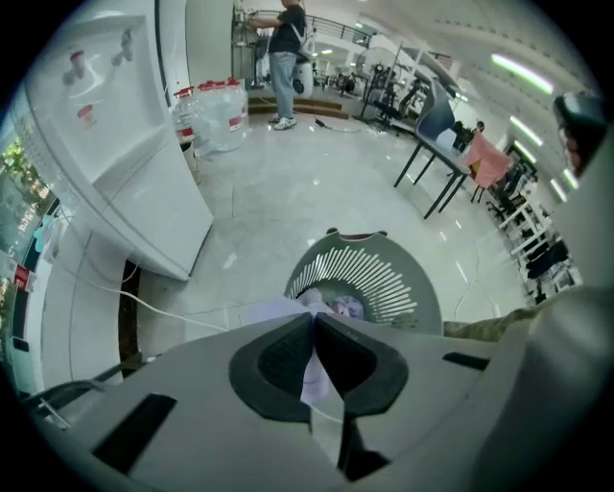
[request] From this vantage point, how far off is the surface at (411, 126) (meters)? Tell me briefly.
[reply] I'd estimate 2.332 metres.
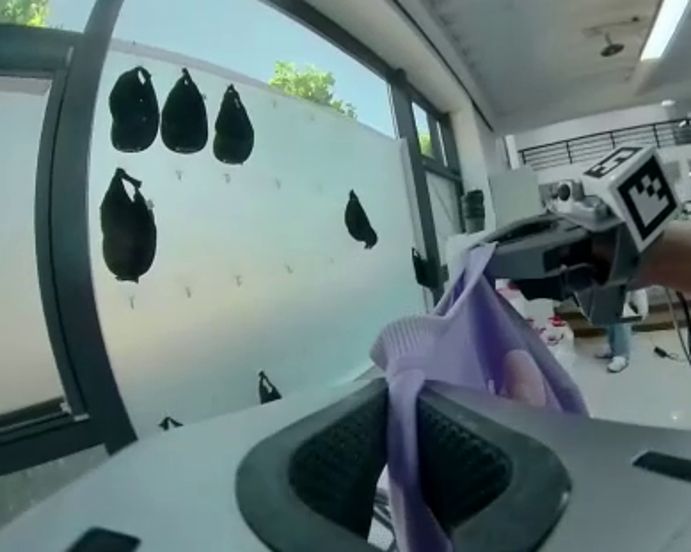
[request] From this vantage point, how far off is the surface at (489, 281) (meters)? Tell me briefly.
[reply] I'd estimate 0.208 metres.
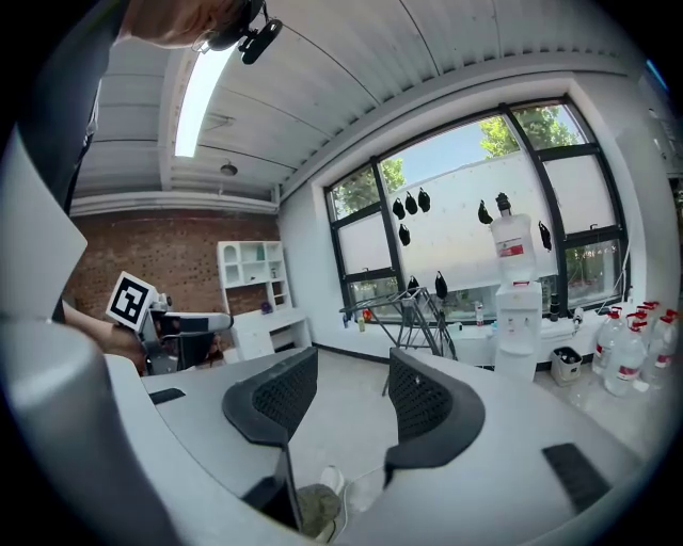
[request] From this vantage point, how far off is the surface at (388, 229) (meters)? Tell me briefly.
[reply] I'd estimate 1.851 metres.
